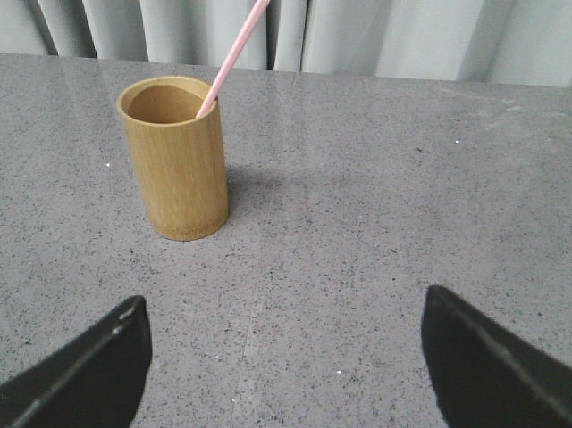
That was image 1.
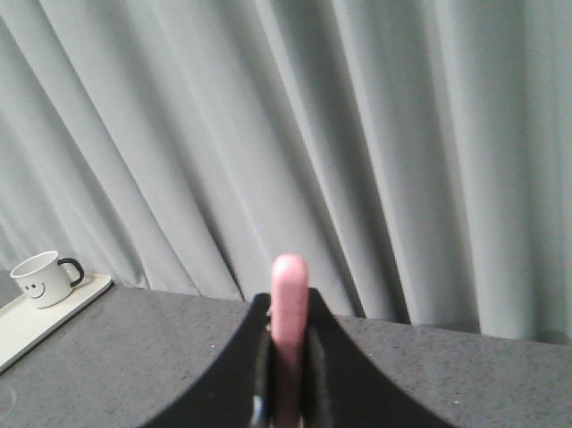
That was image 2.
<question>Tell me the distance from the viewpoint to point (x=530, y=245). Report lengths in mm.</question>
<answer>462</answer>
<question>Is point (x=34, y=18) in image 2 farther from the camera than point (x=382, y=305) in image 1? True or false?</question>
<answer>true</answer>
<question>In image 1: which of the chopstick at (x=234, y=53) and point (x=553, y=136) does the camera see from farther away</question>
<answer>point (x=553, y=136)</answer>
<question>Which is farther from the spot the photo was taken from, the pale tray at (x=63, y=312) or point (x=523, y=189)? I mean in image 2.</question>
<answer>pale tray at (x=63, y=312)</answer>
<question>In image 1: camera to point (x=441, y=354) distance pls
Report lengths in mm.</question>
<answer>102</answer>
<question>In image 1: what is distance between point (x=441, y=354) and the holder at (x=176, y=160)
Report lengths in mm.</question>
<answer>284</answer>
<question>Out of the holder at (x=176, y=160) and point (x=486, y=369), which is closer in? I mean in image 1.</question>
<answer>point (x=486, y=369)</answer>
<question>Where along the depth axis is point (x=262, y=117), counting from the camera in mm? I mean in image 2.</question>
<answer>528</answer>
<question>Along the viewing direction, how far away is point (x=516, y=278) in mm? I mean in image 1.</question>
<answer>393</answer>
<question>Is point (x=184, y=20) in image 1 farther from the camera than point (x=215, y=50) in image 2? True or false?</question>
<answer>true</answer>
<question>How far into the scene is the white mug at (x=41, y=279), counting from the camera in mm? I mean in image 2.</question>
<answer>878</answer>
